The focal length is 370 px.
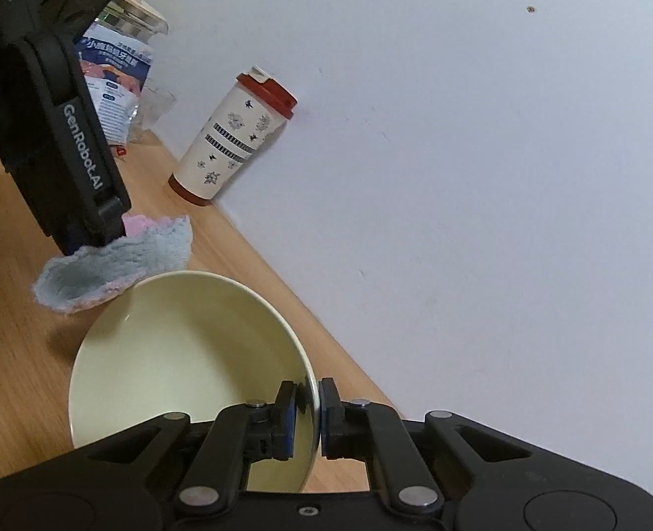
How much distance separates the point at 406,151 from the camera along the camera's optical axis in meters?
0.471

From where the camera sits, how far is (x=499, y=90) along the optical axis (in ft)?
1.386

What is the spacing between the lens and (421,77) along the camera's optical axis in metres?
0.459

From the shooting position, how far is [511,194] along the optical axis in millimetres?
425

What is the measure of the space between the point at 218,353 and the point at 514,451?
12.9cm

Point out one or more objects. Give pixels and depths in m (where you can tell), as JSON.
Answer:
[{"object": "pale yellow bowl", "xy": [184, 336], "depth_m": 0.157}, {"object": "clear jar", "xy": [133, 18]}, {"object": "cloth", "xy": [114, 272]}, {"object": "red lid", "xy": [267, 95], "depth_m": 0.446}]

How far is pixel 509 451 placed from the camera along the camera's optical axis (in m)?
0.069

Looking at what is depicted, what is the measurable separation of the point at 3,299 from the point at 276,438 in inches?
7.44

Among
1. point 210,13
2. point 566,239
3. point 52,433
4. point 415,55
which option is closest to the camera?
point 52,433

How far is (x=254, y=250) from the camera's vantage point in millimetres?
516

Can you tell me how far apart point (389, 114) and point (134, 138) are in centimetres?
35.1

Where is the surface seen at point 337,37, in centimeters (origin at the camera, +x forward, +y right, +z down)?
(50.0, 2.0, -35.6)

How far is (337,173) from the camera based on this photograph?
50.6cm

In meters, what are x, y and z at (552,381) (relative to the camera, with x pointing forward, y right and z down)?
(0.402, 0.296, 0.141)

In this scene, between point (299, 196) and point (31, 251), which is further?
point (299, 196)

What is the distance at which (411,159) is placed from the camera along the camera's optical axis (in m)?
0.470
